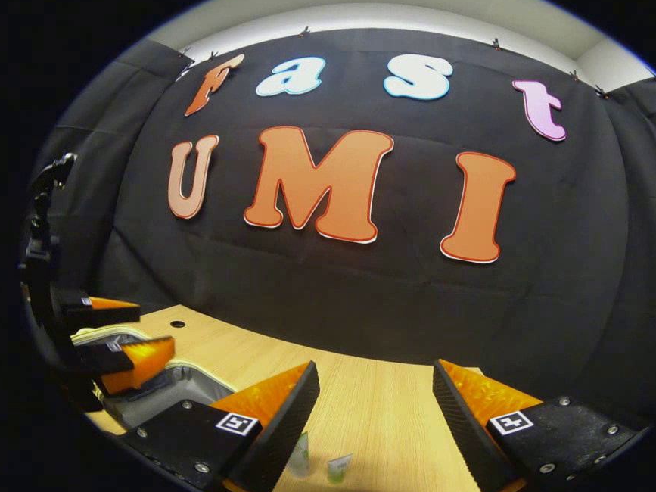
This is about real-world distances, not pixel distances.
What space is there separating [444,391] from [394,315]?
1.617ft

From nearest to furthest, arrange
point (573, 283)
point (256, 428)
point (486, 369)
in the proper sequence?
point (256, 428)
point (573, 283)
point (486, 369)

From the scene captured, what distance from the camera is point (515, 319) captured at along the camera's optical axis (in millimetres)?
477

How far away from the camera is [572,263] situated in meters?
0.409

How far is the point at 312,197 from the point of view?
0.569 meters

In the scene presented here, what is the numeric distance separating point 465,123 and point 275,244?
0.589 meters

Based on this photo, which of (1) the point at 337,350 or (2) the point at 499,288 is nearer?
(2) the point at 499,288

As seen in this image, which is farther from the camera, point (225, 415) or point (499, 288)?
point (499, 288)

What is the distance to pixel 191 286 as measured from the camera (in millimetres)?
733

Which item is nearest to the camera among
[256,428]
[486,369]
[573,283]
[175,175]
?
[256,428]

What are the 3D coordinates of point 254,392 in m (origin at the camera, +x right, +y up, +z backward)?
(-0.042, -0.083, -0.101)

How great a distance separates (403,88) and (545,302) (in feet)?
2.486

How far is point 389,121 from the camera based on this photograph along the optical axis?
19.88 inches

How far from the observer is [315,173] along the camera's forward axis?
1.836 ft

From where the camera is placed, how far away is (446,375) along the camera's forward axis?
106mm

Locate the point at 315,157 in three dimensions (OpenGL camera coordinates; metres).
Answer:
(-0.036, 0.243, -0.557)

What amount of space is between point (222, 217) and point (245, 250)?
128 millimetres

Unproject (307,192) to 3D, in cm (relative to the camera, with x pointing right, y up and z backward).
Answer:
(-5.2, 14.4, -57.1)

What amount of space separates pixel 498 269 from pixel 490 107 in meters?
0.487

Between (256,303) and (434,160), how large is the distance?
0.634 metres

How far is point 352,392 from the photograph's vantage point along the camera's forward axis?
18.55 inches

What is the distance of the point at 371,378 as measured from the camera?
1.743ft
